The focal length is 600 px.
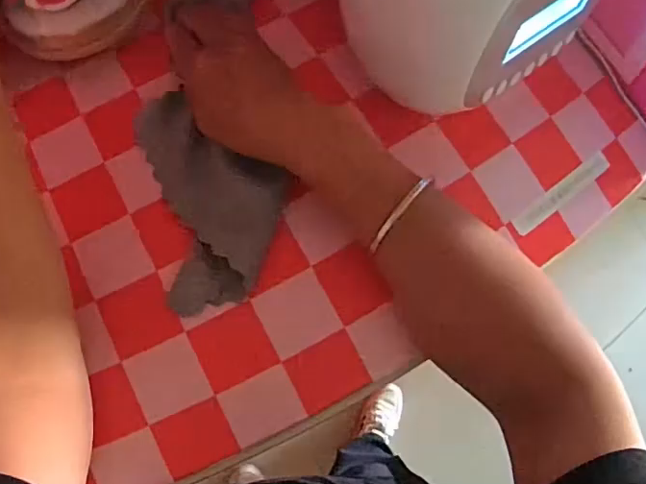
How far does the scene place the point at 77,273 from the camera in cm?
36.5

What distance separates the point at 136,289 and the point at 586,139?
352 mm

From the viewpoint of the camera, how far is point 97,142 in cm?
39.4

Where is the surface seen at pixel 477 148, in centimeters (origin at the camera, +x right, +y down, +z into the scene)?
(11.5, -6.2, 42.0)

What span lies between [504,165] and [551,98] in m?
0.076

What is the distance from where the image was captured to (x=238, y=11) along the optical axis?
0.406m

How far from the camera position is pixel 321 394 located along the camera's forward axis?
1.187ft

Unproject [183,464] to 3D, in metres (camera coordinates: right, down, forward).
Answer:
(-0.075, 0.135, 0.337)

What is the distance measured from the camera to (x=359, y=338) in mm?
373

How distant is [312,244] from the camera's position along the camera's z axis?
0.387m

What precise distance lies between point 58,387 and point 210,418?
0.099m

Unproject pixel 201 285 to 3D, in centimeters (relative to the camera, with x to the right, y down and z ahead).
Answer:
(-7.6, 2.7, 37.0)

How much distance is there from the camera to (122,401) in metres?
0.350

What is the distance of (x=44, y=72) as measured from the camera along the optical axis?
0.405 metres

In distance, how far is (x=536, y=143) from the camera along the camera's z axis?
0.426 metres
